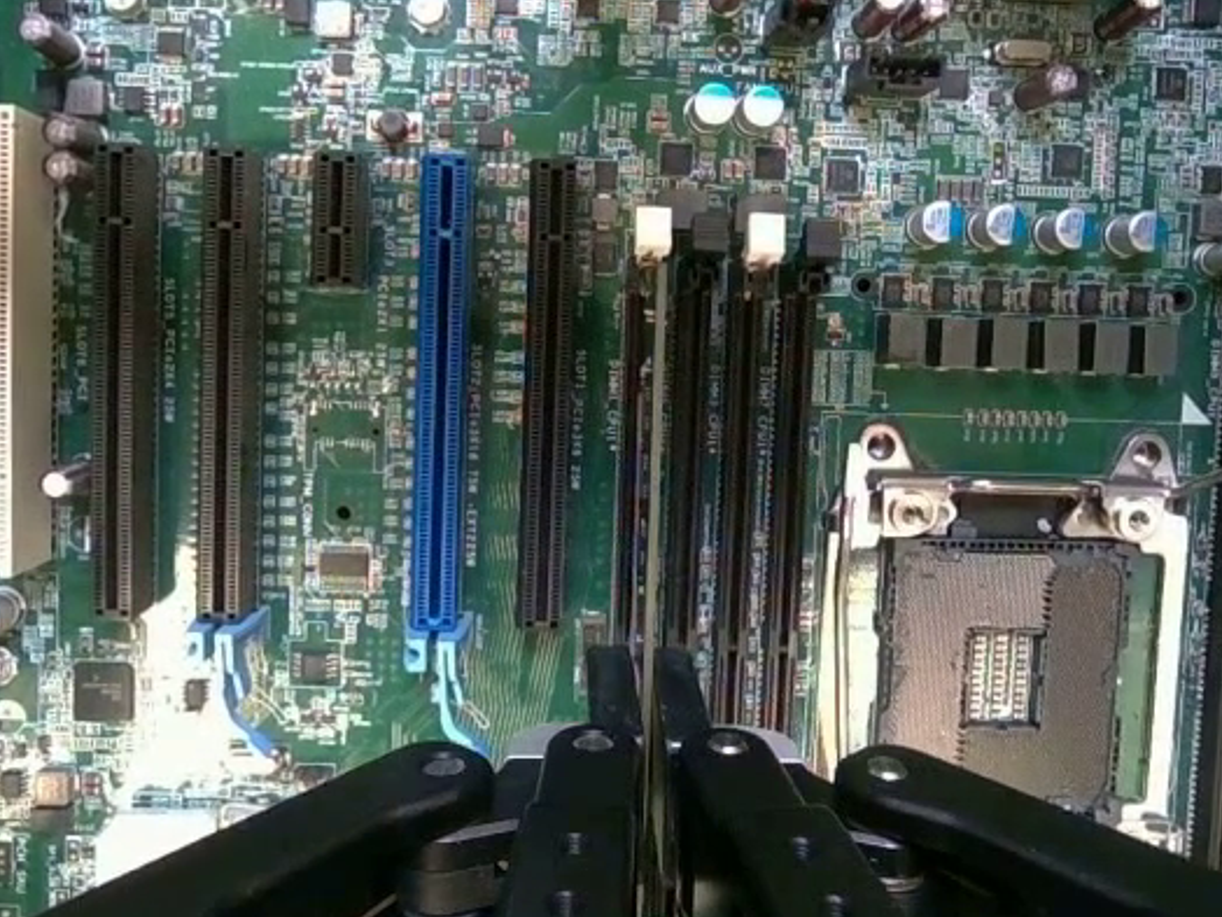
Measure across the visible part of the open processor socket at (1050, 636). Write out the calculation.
Physical size: about 7.8 cm
Edges: (822, 628), (1183, 641)
Apparent size = sqrt((1183 - 822)^2 + (641 - 628)^2) = 361 px
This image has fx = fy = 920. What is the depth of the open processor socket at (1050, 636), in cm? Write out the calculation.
Distance = focal length * physical size / apparent size = 920 * 7.8 / 361 = 19.9 cm
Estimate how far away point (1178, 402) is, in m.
0.188
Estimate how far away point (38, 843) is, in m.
0.185
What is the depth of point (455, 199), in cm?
17.2
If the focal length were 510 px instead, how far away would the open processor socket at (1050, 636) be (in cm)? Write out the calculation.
Distance = focal length * physical size / apparent size = 510 * 7.8 / 361 = 11.0 cm
